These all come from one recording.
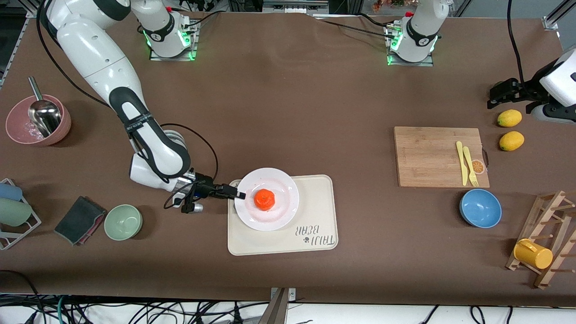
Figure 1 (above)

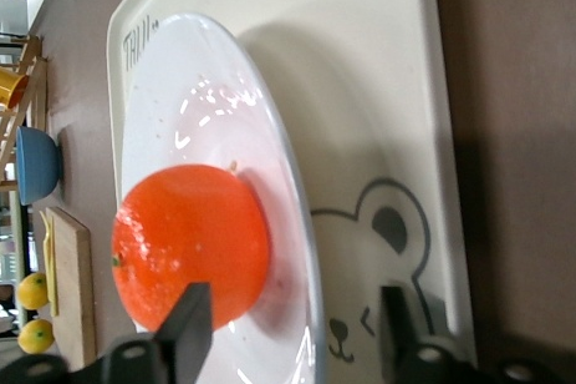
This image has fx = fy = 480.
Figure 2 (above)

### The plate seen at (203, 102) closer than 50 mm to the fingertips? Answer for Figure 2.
No

